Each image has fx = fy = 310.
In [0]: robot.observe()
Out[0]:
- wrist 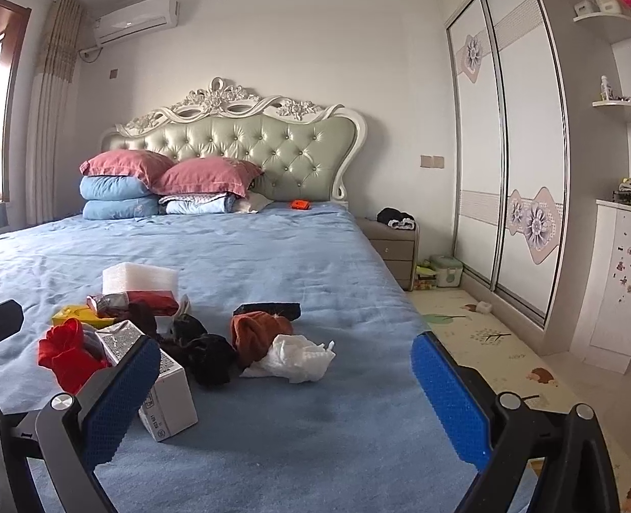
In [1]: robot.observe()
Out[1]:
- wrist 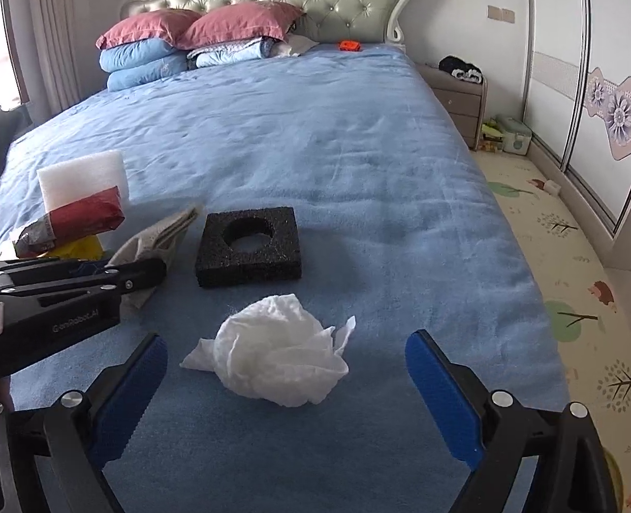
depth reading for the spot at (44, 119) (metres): 1.4
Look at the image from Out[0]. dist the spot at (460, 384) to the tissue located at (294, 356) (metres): 0.2
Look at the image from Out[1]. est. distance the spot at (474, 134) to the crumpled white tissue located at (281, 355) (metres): 1.8
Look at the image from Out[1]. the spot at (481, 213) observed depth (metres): 0.3
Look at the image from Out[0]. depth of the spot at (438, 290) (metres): 2.0
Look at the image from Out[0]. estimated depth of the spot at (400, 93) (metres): 2.0
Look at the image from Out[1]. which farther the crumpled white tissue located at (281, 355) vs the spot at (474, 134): spot at (474, 134)
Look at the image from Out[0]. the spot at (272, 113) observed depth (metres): 2.0
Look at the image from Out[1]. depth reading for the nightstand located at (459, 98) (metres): 1.4
